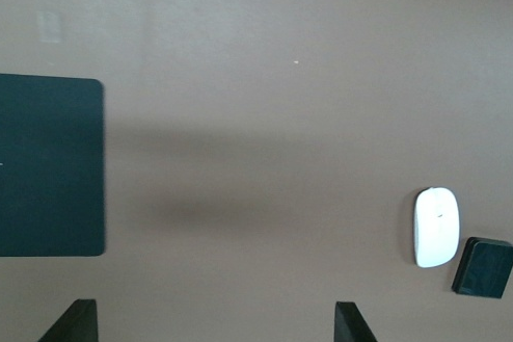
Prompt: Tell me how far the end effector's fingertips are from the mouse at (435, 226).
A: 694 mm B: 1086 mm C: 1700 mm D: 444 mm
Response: D: 444 mm

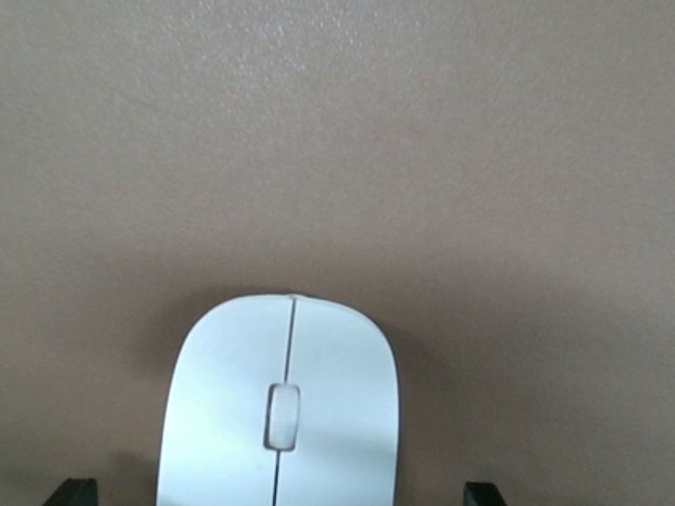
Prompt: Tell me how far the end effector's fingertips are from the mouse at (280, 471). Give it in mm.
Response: 18 mm

